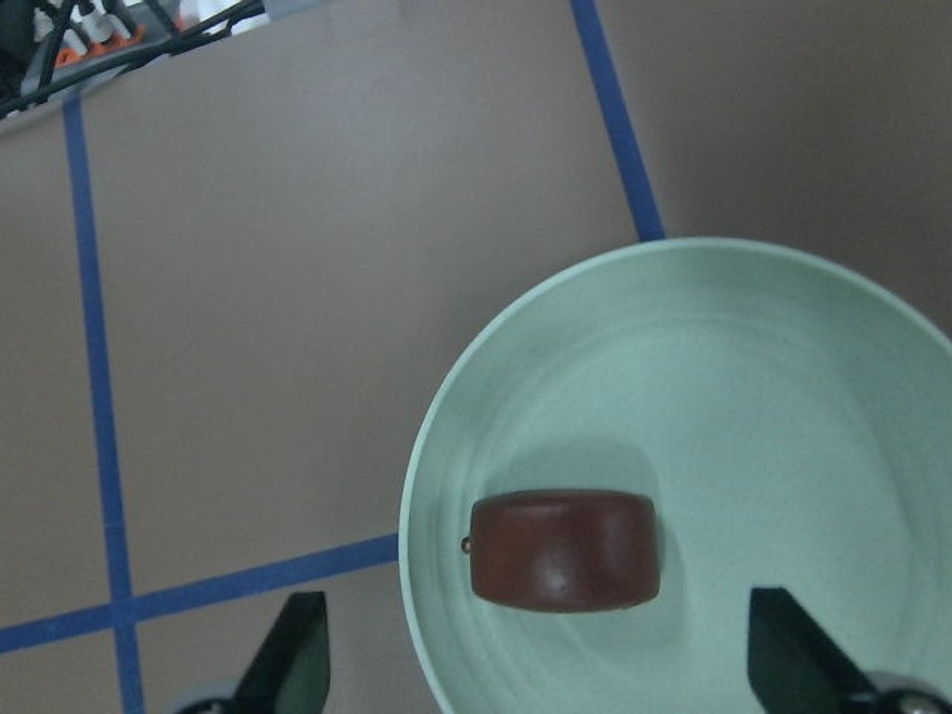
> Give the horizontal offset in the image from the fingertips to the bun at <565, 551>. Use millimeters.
Lining my fingers up with the bun at <565, 551> takes a sideways move of 14 mm right.
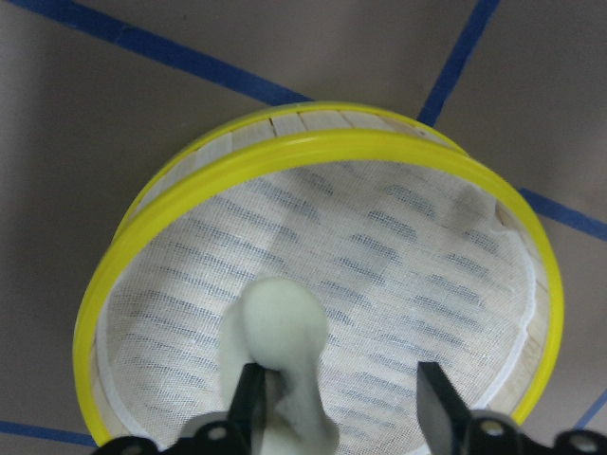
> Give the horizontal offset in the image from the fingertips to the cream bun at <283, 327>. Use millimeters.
Lining my fingers up with the cream bun at <283, 327> takes a sideways move of 20 mm left.
